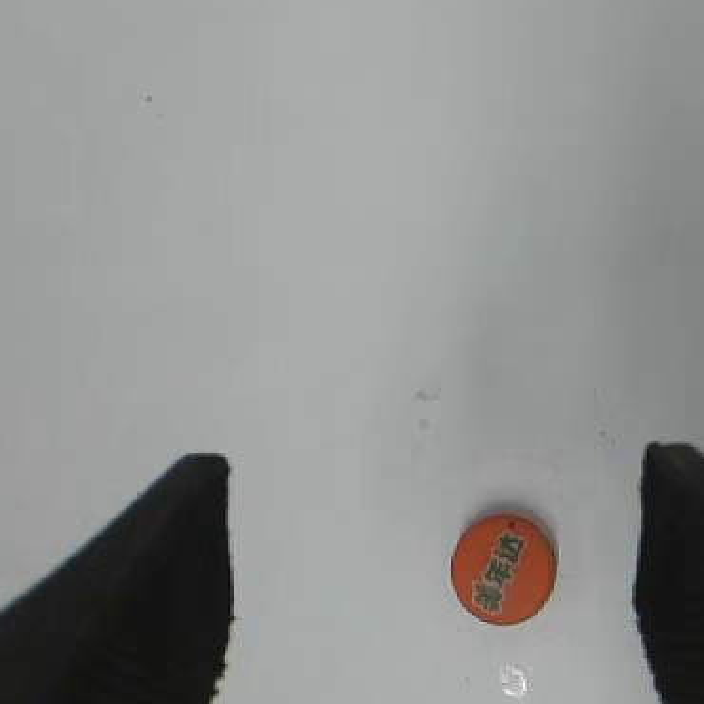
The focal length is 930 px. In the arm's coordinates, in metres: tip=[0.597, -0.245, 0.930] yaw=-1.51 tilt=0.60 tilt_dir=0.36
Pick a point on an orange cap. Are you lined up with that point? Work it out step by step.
Orange cap: pixel (503, 567)
Where the gripper would land if lowered vertically: (532, 485)
Offset right in the image ≈ -0.008 m
Offset up in the image ≈ -0.024 m
Image right, in the arm's axes = (cos(yaw), sin(yaw)) = (cos(-1.51), sin(-1.51)) = (0.061, -0.998)
Image up, in the arm's axes = (-sin(yaw), cos(yaw)) = (0.998, 0.061)
Move = offset right × image right + offset up × image up = -0.008 × (0.061, -0.998) + (-0.024) × (0.998, 0.061) = (-0.024, 0.007) m
Target = tip + move = (0.597, -0.245) + (-0.024, 0.007) = (0.573, -0.238) m
Distance to move = √((-0.024)² + 0.007²) = 0.025 m
Lined up (within 0.02 m)? 0.025 ≥ 0.02, so no
